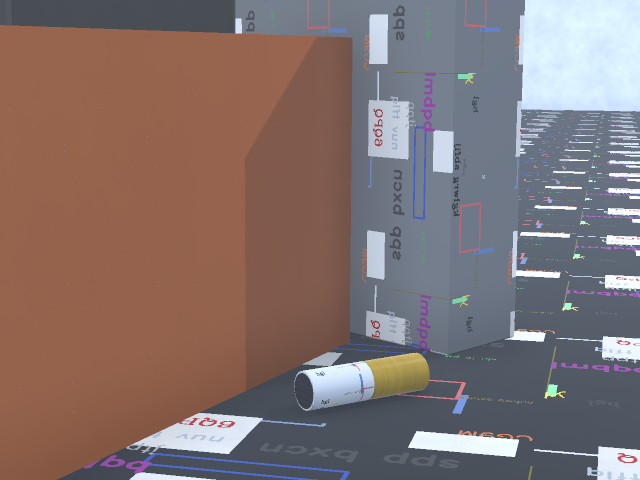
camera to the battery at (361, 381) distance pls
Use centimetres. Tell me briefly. About 53.0 cm.
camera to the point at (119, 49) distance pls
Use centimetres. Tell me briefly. About 45.1 cm.
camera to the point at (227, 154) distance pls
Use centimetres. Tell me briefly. About 52.5 cm.
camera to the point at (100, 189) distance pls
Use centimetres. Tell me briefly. About 44.8 cm.
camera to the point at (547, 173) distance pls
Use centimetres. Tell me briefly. About 159.6 cm.
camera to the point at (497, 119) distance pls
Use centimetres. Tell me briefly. About 62.9 cm.
